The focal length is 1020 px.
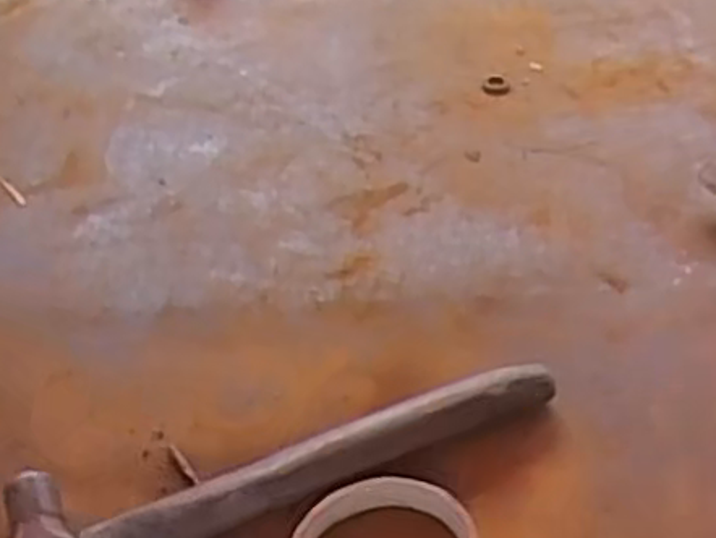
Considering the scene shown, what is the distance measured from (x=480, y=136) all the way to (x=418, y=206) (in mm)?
95

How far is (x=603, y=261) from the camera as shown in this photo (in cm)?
63.8

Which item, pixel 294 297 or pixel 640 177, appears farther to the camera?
pixel 640 177

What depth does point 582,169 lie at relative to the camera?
28.25 inches

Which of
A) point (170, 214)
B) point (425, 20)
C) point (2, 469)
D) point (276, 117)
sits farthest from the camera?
point (425, 20)

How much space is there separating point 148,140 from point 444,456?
0.342 m

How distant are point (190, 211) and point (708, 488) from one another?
0.357 meters

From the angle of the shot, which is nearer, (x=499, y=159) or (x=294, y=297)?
(x=294, y=297)

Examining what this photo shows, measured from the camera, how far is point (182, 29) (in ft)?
2.758

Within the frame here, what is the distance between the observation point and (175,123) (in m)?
0.746

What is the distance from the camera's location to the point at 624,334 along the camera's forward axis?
588 mm

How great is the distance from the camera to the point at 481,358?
0.567 m

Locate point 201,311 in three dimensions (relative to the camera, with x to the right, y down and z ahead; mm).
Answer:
(-95, 26, 614)

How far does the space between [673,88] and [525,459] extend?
382 mm

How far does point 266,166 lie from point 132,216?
0.103 meters

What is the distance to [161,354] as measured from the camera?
0.587 metres

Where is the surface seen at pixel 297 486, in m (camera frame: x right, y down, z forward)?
(-0.030, 0.107, 0.500)

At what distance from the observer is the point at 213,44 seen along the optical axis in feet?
2.693

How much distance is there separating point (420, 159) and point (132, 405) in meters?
0.280

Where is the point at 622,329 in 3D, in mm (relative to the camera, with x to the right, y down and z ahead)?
(151, 35, 593)

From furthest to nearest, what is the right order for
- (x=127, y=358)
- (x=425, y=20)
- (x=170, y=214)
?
(x=425, y=20)
(x=170, y=214)
(x=127, y=358)

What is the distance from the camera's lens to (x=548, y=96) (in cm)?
78.2

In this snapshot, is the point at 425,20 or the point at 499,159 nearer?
the point at 499,159
